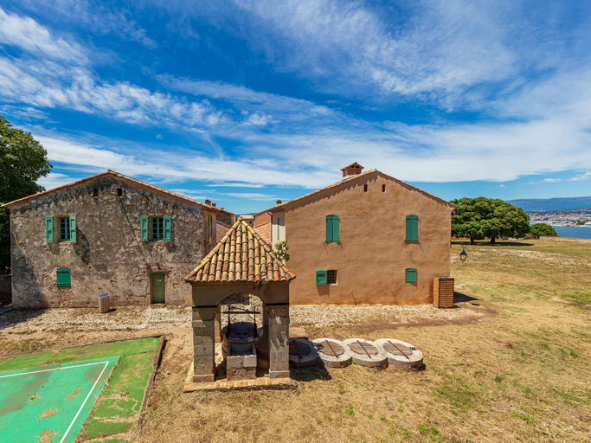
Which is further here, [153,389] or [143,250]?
[143,250]

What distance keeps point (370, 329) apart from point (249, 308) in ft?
22.6

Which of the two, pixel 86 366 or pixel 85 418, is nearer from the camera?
pixel 85 418

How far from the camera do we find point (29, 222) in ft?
49.1

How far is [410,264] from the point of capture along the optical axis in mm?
16332

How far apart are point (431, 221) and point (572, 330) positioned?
8.26 meters

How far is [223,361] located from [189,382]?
143cm

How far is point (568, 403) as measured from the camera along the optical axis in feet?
24.0

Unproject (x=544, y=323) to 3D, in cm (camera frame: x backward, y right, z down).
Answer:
(-1306, 1293, 527)

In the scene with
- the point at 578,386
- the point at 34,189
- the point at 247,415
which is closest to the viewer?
the point at 247,415

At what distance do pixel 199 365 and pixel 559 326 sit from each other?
16.8 metres

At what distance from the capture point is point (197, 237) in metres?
15.5

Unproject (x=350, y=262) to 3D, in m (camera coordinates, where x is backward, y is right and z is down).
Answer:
(-16.00, 3.46, 2.55)

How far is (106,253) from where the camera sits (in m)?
15.1

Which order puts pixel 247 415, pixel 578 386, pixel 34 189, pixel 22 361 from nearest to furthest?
pixel 247 415 < pixel 578 386 < pixel 22 361 < pixel 34 189

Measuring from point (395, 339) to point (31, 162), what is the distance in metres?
24.6

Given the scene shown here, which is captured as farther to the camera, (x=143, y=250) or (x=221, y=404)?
(x=143, y=250)

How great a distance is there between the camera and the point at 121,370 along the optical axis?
9208mm

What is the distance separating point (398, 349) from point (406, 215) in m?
8.81

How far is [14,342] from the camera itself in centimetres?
1157

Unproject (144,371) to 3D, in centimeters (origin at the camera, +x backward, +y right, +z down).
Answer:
(-915, -514, 517)

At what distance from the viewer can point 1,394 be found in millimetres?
7987

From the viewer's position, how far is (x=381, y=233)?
16.2 metres
